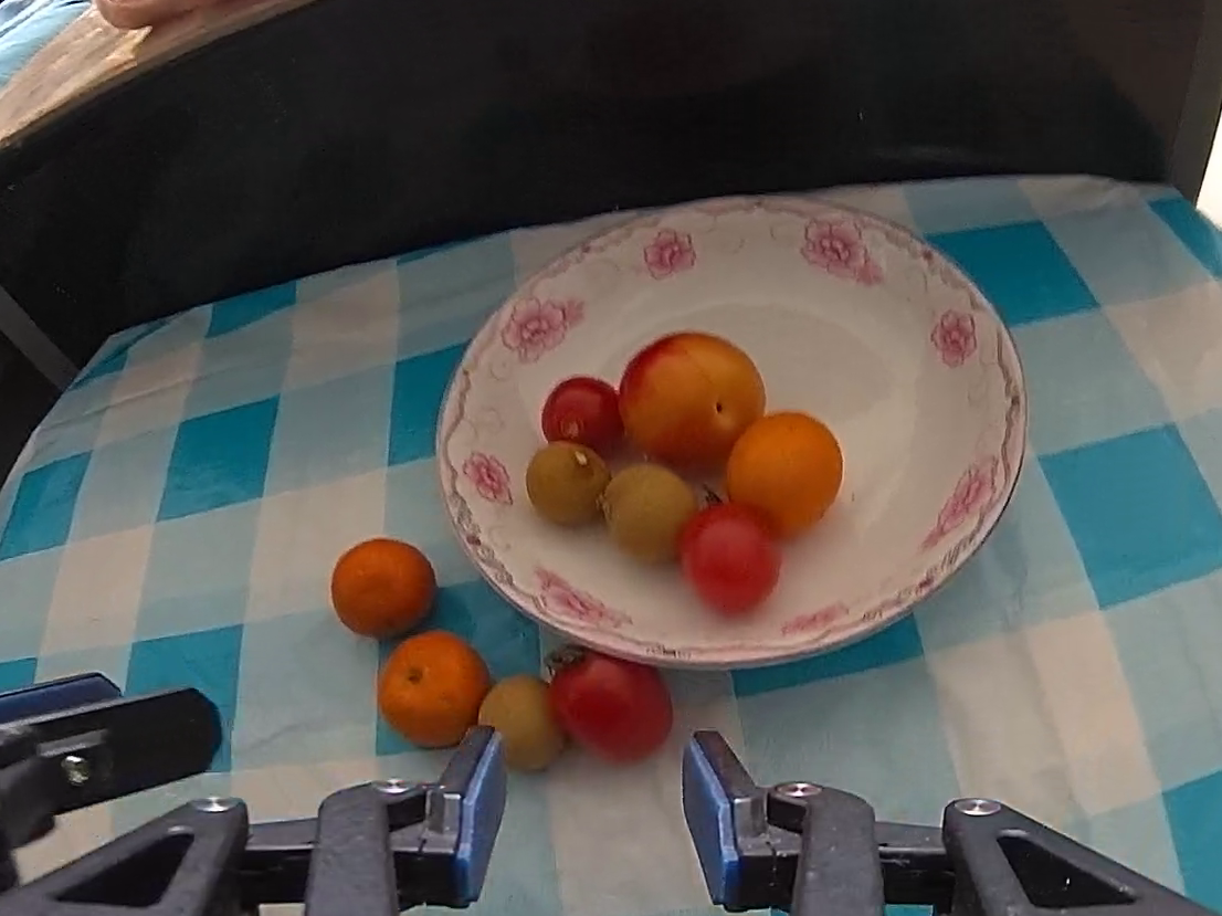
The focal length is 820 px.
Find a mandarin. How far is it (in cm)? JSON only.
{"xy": [432, 685], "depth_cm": 22.7}
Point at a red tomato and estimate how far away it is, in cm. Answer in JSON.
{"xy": [727, 545], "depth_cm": 21.5}
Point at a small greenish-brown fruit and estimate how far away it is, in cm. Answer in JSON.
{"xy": [568, 475], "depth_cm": 24.4}
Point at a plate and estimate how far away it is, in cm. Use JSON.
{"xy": [862, 330], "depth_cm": 26.6}
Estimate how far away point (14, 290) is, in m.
0.373
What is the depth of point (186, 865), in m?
0.072
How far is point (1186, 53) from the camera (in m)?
0.218
